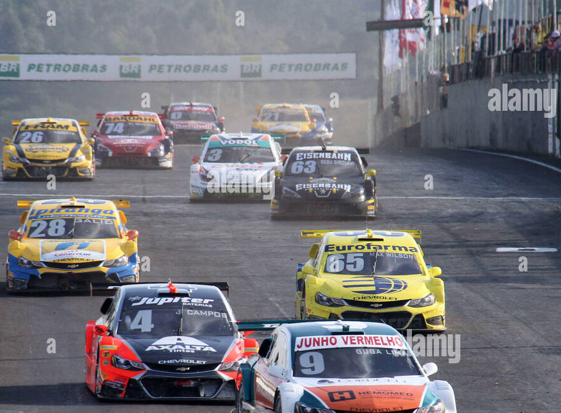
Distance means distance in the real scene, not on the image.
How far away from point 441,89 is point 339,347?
5188 centimetres

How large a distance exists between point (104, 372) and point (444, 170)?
93.5 feet

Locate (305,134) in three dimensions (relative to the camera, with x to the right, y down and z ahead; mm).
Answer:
(1025, -2902, 50197)

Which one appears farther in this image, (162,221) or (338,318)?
(162,221)

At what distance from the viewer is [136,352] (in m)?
14.5

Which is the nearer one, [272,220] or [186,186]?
[272,220]

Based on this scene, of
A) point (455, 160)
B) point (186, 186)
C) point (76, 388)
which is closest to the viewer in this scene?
point (76, 388)

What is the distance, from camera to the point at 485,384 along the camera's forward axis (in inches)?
619

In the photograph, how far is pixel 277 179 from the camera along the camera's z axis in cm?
3102

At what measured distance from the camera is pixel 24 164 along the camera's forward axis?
36.6 meters

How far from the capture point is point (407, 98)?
7889 cm

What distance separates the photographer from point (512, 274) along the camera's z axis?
79.9ft

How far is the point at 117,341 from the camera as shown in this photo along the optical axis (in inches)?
579

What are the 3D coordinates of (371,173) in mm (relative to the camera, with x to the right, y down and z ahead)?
(2228, -810, 30606)

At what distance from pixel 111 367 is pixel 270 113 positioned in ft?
123

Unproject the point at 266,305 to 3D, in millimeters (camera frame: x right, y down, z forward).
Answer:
(-238, 1663, 20871)

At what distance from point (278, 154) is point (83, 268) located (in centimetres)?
1307

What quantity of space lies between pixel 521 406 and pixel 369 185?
16185 mm

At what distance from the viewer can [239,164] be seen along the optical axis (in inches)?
1321

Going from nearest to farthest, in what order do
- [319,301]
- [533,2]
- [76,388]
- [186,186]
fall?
[76,388] < [319,301] < [186,186] < [533,2]

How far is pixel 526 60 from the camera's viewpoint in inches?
1890

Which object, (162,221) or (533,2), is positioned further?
(533,2)

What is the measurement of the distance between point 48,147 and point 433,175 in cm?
1239
